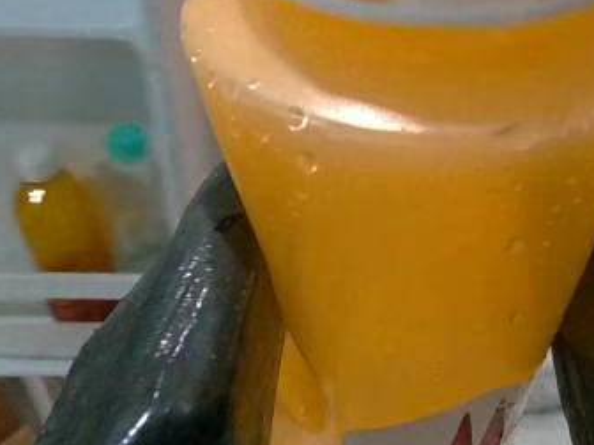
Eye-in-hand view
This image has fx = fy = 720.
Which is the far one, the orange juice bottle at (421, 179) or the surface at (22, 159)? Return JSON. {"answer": "surface at (22, 159)"}
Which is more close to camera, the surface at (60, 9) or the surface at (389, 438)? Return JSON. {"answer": "surface at (389, 438)"}
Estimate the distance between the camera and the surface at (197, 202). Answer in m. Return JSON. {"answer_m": 0.075}
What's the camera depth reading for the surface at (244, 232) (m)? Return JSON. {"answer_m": 0.071}
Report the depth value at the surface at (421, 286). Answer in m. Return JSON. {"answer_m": 0.065}
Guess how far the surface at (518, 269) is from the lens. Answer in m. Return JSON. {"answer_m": 0.064}
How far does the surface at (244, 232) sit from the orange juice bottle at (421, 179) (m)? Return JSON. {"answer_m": 0.022}
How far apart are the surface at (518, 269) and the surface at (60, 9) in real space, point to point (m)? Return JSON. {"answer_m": 0.418}
